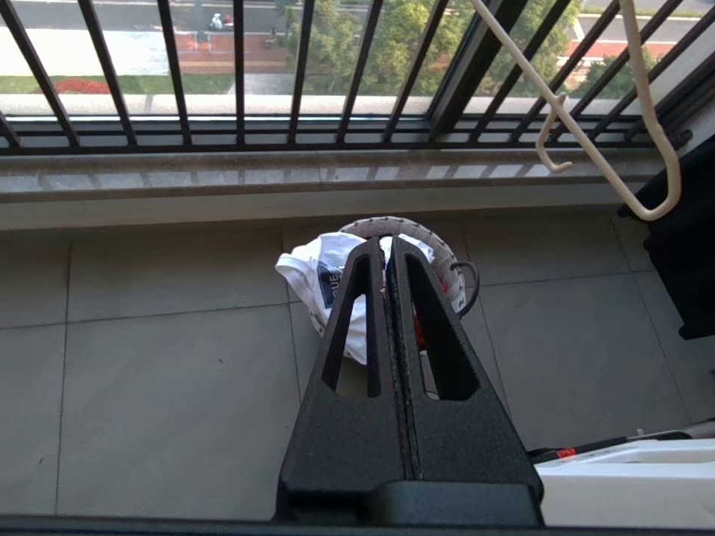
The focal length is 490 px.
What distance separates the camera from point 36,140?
1.06m

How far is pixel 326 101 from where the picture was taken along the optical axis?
116.2 cm

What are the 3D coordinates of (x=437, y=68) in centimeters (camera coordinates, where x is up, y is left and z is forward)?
(46.5, -18.4, 114.2)

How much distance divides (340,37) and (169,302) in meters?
0.81

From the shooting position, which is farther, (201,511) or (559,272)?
(559,272)

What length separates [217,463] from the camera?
47.41 inches

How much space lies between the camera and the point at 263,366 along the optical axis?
1308 mm

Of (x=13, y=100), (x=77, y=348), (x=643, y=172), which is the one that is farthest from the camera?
(x=643, y=172)

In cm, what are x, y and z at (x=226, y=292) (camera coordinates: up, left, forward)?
(-7.0, 36.9, 135.5)

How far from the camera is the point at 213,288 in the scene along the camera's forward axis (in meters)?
1.35

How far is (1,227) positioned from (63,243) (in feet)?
0.47

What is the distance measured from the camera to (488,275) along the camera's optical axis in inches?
61.06

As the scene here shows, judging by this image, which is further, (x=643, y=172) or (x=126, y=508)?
(x=643, y=172)

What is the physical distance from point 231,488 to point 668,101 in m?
1.56

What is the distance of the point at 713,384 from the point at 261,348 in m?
1.44

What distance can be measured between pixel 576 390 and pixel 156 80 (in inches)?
55.32

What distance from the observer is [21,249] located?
4.159 ft

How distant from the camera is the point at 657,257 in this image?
1101mm

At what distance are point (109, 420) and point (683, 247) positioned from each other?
137.0 centimetres

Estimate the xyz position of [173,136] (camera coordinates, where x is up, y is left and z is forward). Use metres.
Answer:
(0.310, 0.436, 1.134)

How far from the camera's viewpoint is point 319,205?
1373 millimetres

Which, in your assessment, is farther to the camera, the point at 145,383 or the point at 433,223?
the point at 433,223

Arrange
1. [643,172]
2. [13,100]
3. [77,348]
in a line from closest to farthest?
[13,100], [77,348], [643,172]
